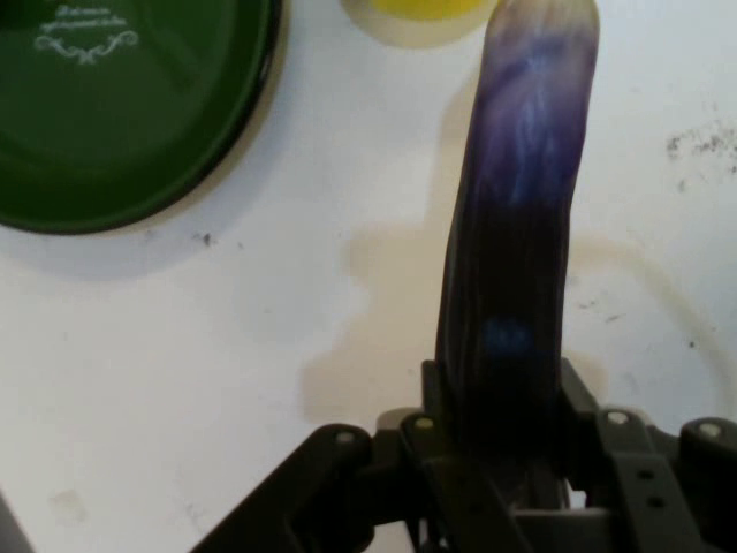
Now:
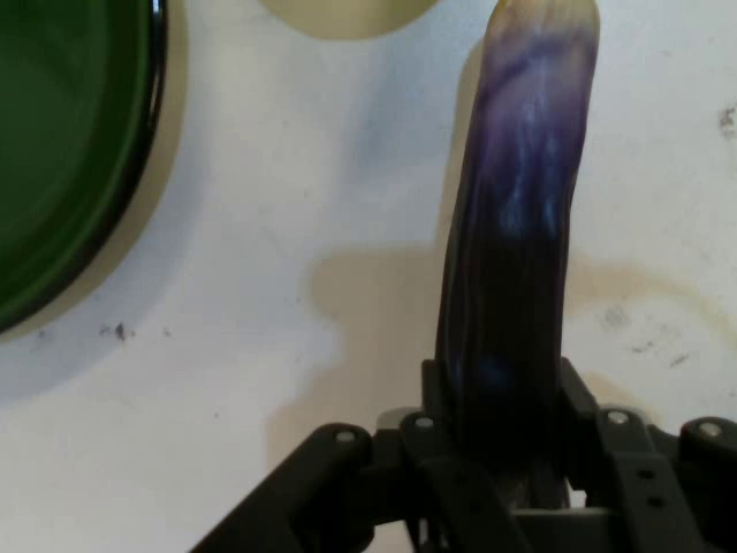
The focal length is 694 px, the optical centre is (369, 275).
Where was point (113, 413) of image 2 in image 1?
[192, 299]
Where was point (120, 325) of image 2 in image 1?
[207, 234]
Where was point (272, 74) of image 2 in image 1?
[348, 65]
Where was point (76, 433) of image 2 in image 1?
[162, 311]
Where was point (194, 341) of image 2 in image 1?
[260, 254]
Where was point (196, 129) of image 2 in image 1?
[286, 98]
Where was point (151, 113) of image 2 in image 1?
[260, 83]
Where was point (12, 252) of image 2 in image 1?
[140, 169]
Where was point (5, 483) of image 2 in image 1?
[102, 341]
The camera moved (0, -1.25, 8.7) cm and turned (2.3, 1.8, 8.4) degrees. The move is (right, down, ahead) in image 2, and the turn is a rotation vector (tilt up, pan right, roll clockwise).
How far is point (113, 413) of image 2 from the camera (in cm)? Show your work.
Same point in image 1: (192, 299)
Lens distortion: small
Corrected for the turn = (192, 299) rotated by (-2.3, -1.8, -8.4) degrees = (176, 355)
Shift in x = 176 − 113 = 63 px
Pixels from centre = 176 − 369 = -193 px
Depth = (focal length × move right − pixels from centre × move ahead) ÷ shift = (694 × 0 − (-193) × 8.7) ÷ 63 = (0 − (-1679.1)) ÷ 63 = 1679.1 ÷ 63 = 26.7 cm
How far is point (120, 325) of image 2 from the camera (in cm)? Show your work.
Same point in image 1: (207, 234)
Lens distortion: small
Corrected for the turn = (207, 234) rotated by (-2.3, -1.8, -8.4) degrees = (182, 287)
Shift in x = 182 − 120 = 62 px
Pixels from centre = 182 − 369 = -187 px
Depth = (focal length × move right − pixels from centre × move ahead) ÷ shift = (694 × 0 − (-187) × 8.7) ÷ 62 = (0 − (-1626.9)) ÷ 62 = 1626.9 ÷ 62 = 26.2 cm
